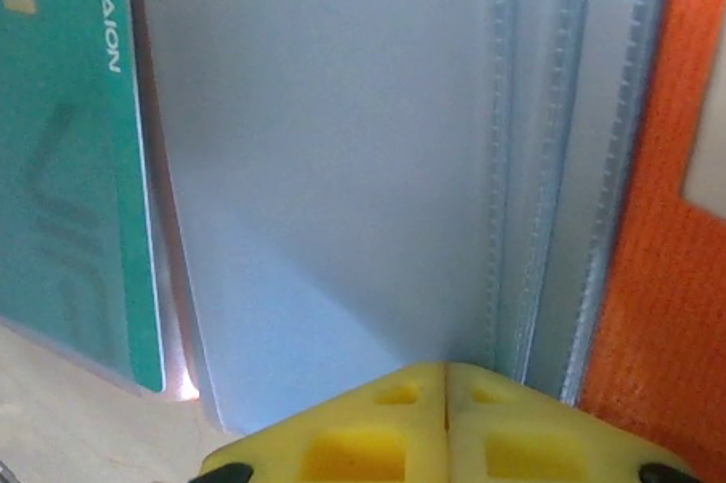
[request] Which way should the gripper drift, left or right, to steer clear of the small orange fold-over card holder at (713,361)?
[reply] left
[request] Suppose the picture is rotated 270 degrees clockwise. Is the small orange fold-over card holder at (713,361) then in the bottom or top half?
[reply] top
